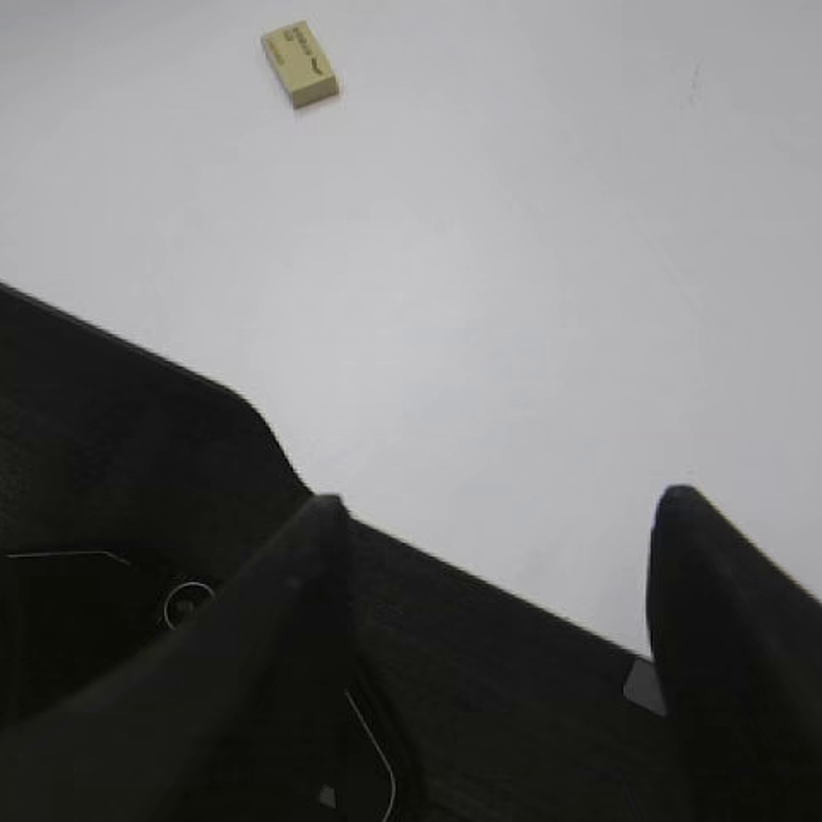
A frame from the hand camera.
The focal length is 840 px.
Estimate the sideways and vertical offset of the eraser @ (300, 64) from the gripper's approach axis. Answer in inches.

3.2 to the left; 1.8 up

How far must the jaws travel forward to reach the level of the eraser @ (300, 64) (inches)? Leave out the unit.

11.0

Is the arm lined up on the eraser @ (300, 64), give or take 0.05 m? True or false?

False

